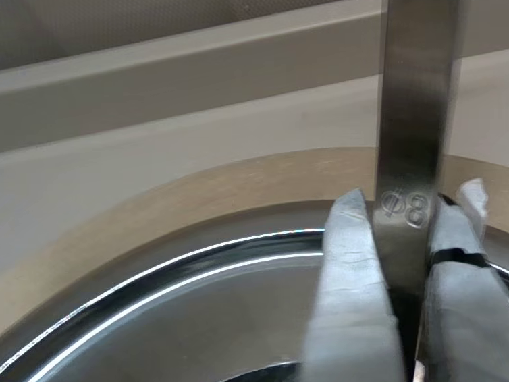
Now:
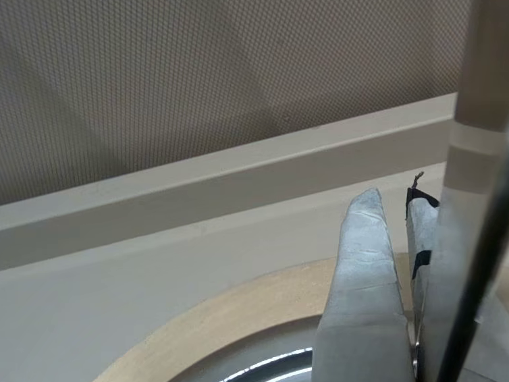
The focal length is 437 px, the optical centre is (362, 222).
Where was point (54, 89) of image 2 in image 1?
out of view
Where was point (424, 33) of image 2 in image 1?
out of view
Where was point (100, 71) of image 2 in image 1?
out of view
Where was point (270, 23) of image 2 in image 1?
out of view
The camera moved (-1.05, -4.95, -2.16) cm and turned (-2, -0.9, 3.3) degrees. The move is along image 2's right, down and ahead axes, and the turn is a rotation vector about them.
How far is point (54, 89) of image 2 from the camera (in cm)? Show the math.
In image 1: out of view, so can't triangulate
Depth by eye ~ 17.2 cm
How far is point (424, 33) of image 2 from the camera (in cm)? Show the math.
In image 1: out of view, so can't triangulate
Depth by eye ~ 18.3 cm
